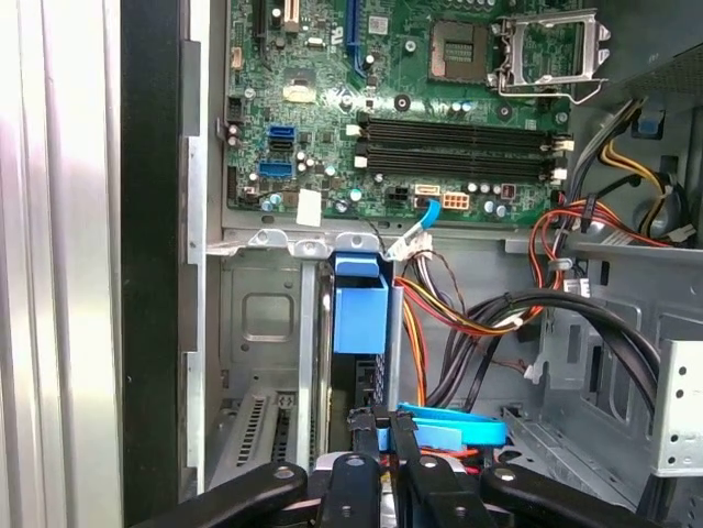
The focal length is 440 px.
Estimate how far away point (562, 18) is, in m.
0.299
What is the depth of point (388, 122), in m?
0.303
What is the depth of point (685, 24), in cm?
23.1
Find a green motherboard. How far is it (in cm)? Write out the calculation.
Pixel: (363, 103)
Endpoints: (226, 113), (568, 113)
Apparent size = 568 - 226 = 342 px
Actual size: about 24.5 cm
Depth = focal length * actual size / apparent size = 440 * 24.5 / 342 = 31.5 cm
